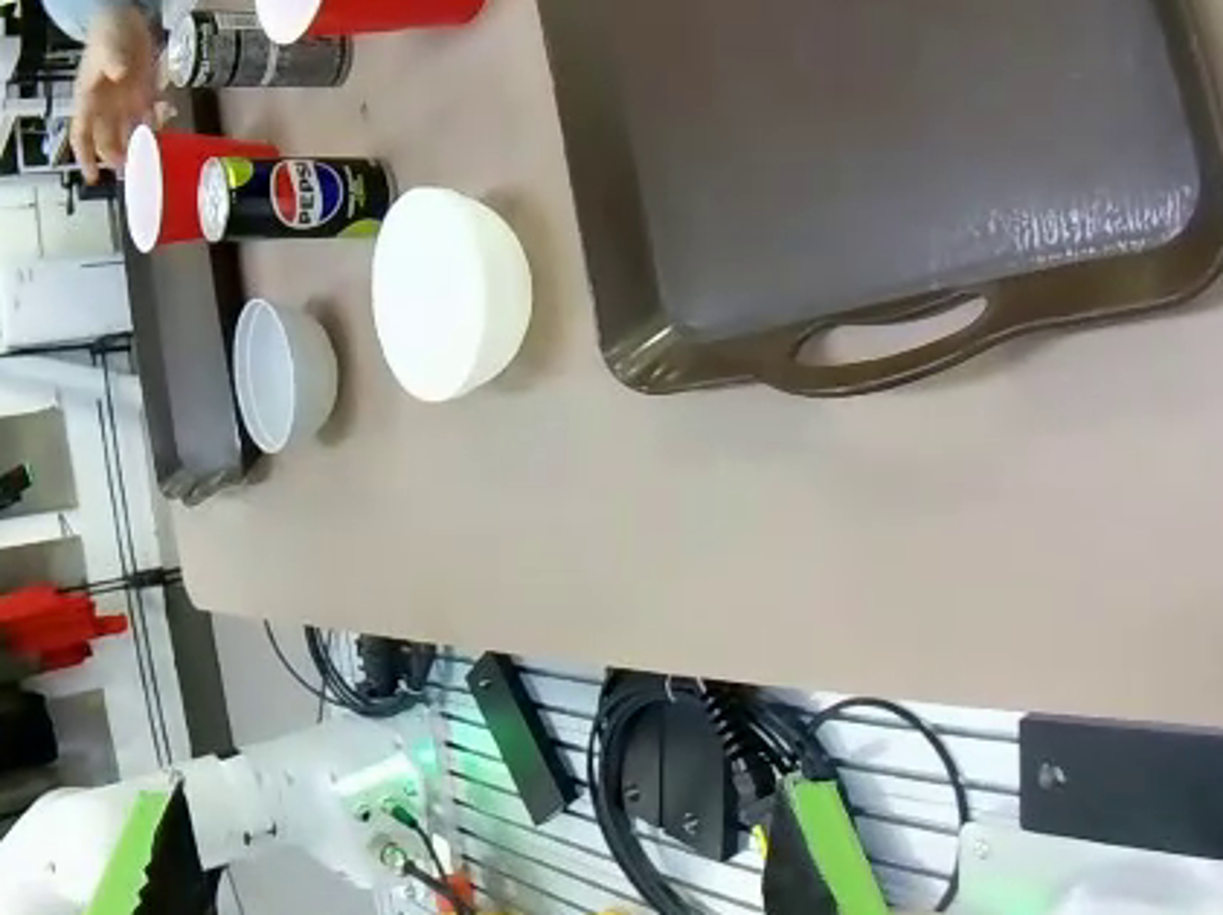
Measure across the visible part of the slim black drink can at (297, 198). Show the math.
True span ≈ 4.8 cm
Edge pixels: (297, 161), (297, 239)
Apparent span = 239 − 161 = 78 px
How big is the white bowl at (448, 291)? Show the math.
True span ≈ 10.9 cm
Edge pixels: (453, 193), (453, 399)
Apparent span = 399 − 193 = 206 px
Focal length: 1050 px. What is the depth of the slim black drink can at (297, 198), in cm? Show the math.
Depth = focal length × true span / apparent span = 1050 × 4.8 / 78 = 64.6 cm
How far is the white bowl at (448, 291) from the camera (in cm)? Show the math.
Depth = focal length × true span / apparent span = 1050 × 10.9 / 206 = 55.6 cm
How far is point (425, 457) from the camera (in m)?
0.664
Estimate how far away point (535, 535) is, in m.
0.574
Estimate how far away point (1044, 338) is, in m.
0.310
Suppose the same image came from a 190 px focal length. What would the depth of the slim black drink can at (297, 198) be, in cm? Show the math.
Depth = focal length × true span / apparent span = 190 × 4.8 / 78 = 11.7 cm
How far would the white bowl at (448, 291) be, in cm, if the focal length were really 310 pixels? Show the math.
Depth = focal length × true span / apparent span = 310 × 10.9 / 206 = 16.4 cm
